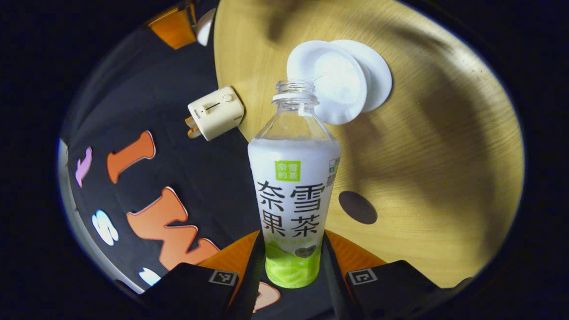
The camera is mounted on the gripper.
<question>How far does the camera sit from the spot at column 183, row 145? In millimetres, please. Tell me briefly.</question>
<answer>Roughly 546 mm from the viewpoint.</answer>
<question>How far does the spot at column 301, row 264 sit from the spot at column 212, row 219? In millimetres, please. Tell me briefly.</question>
<answer>roughly 518 mm</answer>
<question>distance from camera to the spot at column 265, row 240? In millimetres, please. Tell me briefly.</question>
<answer>Maybe 114 mm.</answer>
